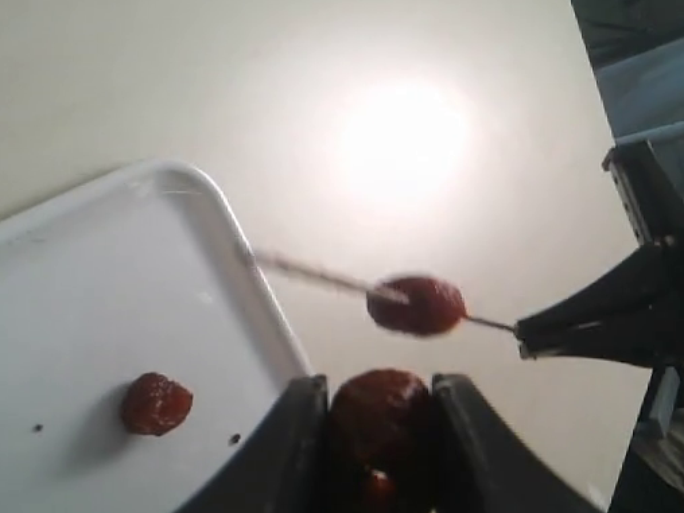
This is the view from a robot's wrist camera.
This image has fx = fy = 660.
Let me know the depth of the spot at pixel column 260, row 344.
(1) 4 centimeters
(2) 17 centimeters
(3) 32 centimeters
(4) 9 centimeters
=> 3
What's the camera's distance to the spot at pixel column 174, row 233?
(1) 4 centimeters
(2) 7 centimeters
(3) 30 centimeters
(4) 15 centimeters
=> 3
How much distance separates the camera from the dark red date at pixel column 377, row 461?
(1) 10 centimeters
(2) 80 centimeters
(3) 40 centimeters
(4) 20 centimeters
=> 1
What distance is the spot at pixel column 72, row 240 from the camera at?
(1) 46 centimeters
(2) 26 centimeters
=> 2
